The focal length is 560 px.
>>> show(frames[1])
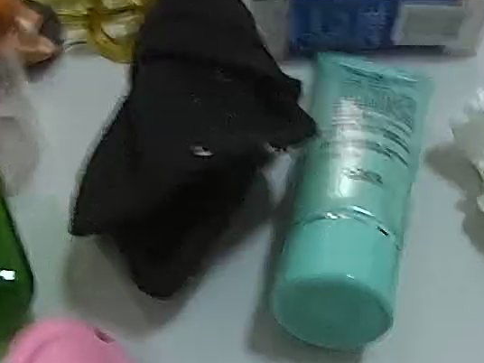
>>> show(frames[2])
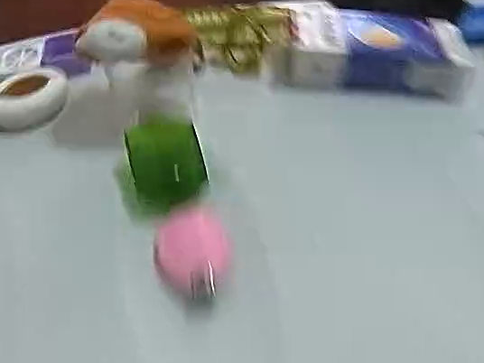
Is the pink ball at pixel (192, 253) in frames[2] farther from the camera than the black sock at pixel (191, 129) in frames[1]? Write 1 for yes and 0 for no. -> 1
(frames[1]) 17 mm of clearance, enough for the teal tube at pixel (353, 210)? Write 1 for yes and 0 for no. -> 0
